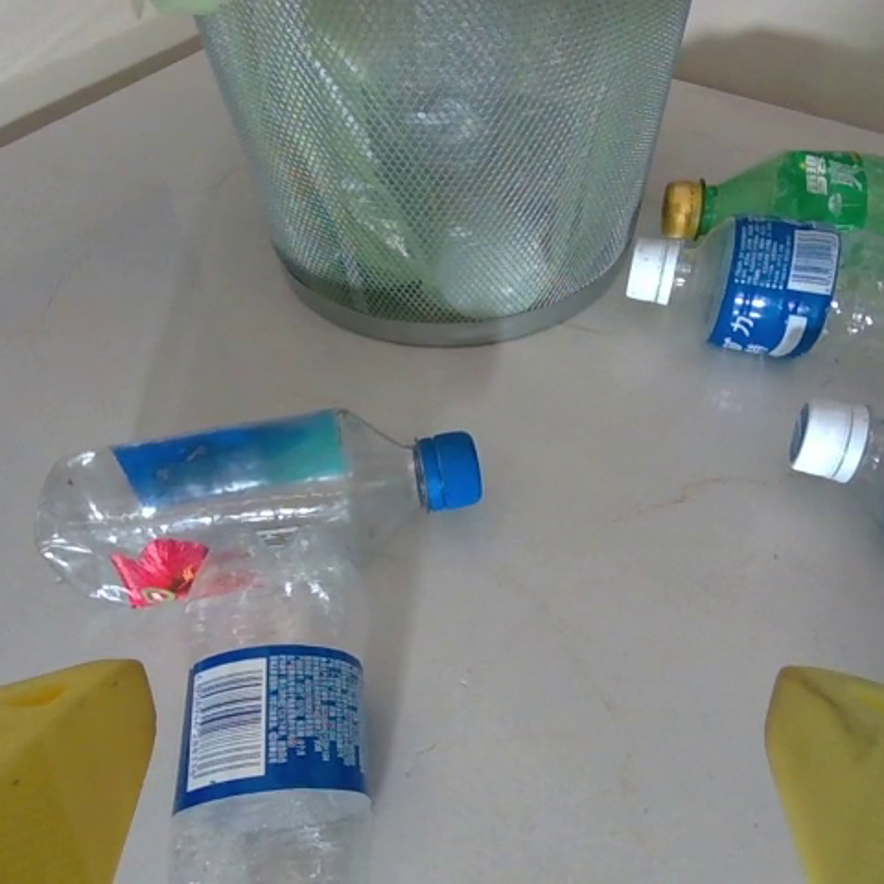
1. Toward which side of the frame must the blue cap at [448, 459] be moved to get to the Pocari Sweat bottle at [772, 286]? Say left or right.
Right
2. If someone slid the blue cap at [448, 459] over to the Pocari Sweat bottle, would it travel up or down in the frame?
Up
